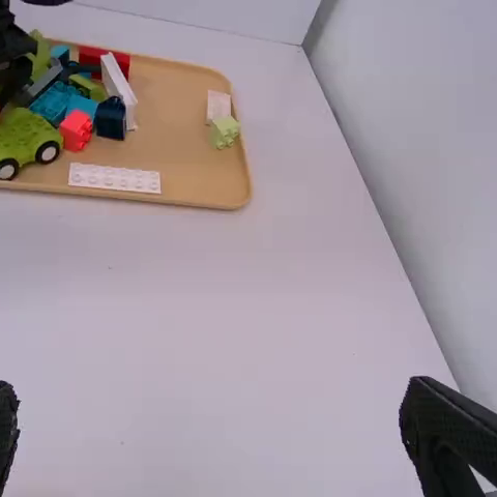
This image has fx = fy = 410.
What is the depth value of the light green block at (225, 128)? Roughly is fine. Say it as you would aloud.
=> twenty inches
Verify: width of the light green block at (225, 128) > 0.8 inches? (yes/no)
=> yes
